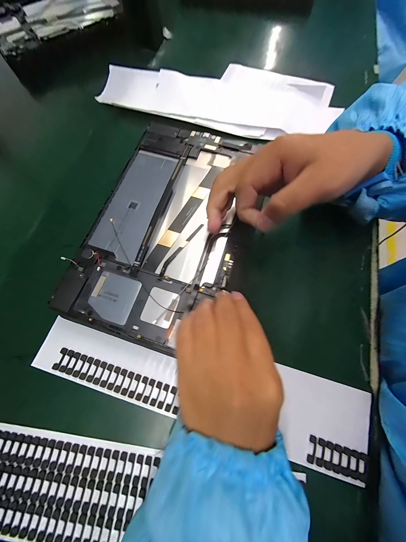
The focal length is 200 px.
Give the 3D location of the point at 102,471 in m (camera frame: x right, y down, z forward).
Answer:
(-0.083, 0.166, 0.161)

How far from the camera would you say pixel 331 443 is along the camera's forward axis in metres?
0.166

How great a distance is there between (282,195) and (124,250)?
149 millimetres

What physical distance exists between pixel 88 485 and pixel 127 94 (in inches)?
19.37

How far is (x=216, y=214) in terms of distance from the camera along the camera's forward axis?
17.0 centimetres

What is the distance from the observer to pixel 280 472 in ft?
0.365

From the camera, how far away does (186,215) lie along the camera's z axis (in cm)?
20.6

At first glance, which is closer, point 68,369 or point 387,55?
point 68,369

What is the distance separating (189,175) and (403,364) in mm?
265

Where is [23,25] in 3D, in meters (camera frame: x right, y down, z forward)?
(-0.304, -0.414, 0.329)

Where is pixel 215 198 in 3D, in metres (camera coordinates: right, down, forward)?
(0.011, -0.061, 0.166)

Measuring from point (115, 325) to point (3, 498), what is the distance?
15.4 centimetres

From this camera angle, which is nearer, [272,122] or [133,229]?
[133,229]

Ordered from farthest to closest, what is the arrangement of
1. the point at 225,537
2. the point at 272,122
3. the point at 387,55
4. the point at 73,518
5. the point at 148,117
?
the point at 387,55 > the point at 272,122 > the point at 148,117 > the point at 73,518 > the point at 225,537

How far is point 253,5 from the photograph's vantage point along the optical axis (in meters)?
0.369

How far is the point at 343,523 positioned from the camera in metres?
0.185

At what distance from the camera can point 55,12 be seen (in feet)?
1.094

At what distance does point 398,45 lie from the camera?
1.645ft

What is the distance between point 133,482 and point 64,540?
5.9cm

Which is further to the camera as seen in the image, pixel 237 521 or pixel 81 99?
pixel 81 99

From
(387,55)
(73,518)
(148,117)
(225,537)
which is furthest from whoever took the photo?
(387,55)

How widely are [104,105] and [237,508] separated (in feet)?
1.387

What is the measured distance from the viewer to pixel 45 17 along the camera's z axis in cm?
33.1
